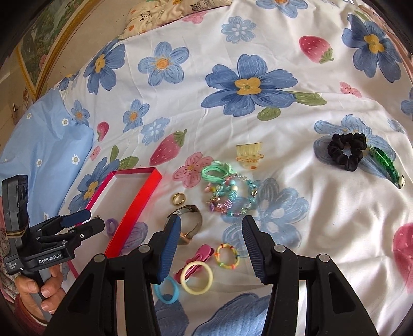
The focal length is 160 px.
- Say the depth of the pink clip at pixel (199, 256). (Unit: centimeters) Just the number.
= 16.7
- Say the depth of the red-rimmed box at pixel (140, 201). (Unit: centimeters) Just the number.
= 27.4
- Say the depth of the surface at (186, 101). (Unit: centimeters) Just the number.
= 47.2
